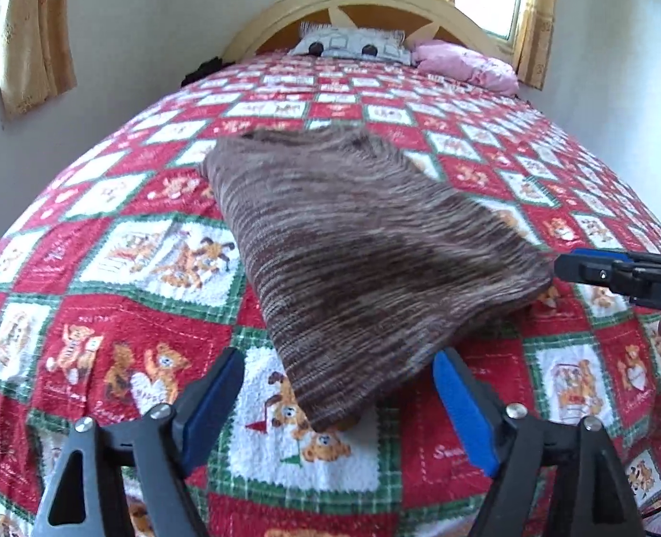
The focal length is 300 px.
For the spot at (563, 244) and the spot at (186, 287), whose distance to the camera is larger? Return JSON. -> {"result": "spot at (563, 244)"}
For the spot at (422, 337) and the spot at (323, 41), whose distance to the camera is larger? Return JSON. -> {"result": "spot at (323, 41)"}
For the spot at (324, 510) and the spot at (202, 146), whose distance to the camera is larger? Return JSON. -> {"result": "spot at (202, 146)"}
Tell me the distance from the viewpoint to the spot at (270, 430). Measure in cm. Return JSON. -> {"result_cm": 12.5}
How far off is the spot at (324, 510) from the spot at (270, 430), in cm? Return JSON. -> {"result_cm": 4.8}
